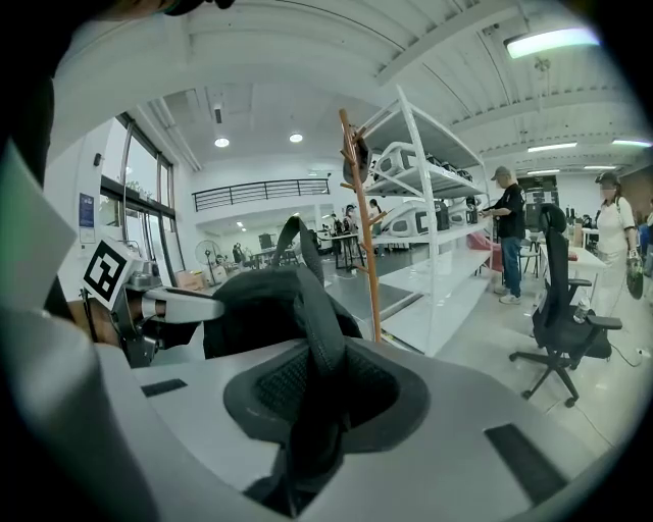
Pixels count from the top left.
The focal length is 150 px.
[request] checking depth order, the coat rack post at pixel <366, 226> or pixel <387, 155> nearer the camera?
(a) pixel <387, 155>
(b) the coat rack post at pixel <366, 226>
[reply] (b) the coat rack post at pixel <366, 226>
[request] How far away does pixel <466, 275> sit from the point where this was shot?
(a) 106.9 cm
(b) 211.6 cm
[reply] (a) 106.9 cm
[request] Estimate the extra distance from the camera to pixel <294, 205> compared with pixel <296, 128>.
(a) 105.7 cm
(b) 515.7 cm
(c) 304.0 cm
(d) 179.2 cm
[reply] (d) 179.2 cm
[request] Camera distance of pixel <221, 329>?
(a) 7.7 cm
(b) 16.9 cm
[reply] (b) 16.9 cm
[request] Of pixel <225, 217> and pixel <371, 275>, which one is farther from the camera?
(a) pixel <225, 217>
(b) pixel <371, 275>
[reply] (a) pixel <225, 217>
